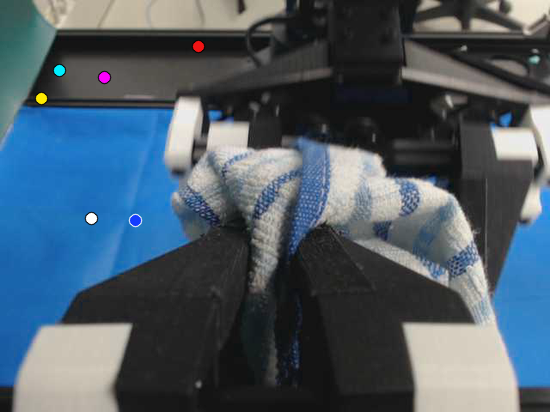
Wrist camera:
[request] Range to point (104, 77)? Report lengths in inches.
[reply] 29.9 inches
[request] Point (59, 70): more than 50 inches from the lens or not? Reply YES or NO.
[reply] NO
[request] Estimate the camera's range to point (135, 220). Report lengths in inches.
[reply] 21.8 inches
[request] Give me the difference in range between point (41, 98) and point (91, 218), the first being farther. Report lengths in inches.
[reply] 6.2 inches
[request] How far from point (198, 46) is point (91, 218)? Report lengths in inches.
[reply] 14.3 inches
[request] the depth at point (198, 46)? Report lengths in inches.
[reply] 32.0 inches
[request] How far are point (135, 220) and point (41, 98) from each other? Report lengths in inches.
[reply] 10.9 inches
